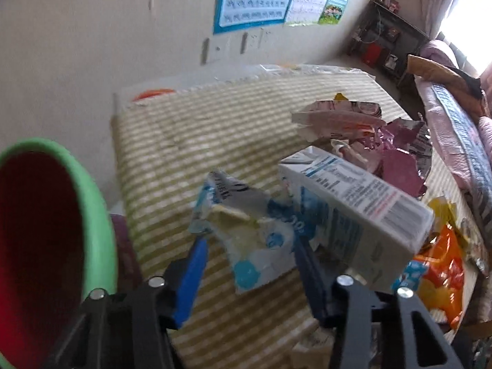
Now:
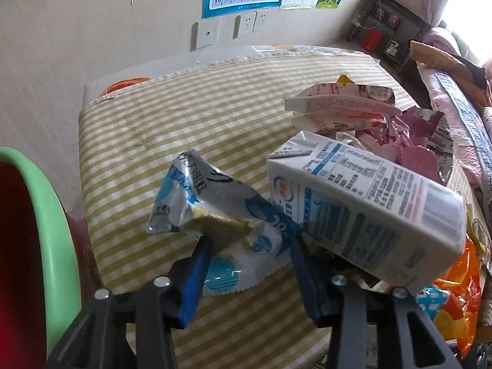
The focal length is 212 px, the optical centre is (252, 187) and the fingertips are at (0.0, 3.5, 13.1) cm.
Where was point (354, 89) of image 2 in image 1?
[347, 105]
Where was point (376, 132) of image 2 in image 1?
[367, 140]
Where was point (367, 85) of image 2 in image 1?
[357, 102]
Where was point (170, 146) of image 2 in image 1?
[200, 148]
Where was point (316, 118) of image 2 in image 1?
[317, 128]
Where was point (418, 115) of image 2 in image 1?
[402, 125]
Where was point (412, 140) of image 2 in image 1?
[395, 146]
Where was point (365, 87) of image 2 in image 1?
[356, 103]
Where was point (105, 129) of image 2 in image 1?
[141, 131]
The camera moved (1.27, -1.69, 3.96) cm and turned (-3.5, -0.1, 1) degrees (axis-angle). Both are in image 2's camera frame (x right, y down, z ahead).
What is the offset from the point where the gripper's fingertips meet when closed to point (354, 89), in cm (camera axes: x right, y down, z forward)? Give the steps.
Match in image 1: (347, 105)
Lens distortion: too large to triangulate
Depth ≈ 15.9 cm
Right of the camera ≈ 9.2 cm
Down from the camera ≈ -8.8 cm
From the fingertips = (right, down, depth) − fingertips = (9.2, -8.8, 15.9) − (0.0, 3.5, 13.1) = (9.2, -12.3, 2.8) cm
If I closed now, would that point be between the fingertips? no
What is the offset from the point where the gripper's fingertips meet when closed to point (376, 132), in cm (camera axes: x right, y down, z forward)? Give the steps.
Match in image 1: (367, 140)
Lens distortion: too large to triangulate
Depth ≈ 15.3 cm
Right of the camera ≈ 10.5 cm
Down from the camera ≈ -4.6 cm
From the fingertips = (right, down, depth) − fingertips = (10.5, -4.6, 15.3) − (0.0, 3.5, 13.1) = (10.5, -8.1, 2.2) cm
If I closed now, would that point be between the fingertips? no
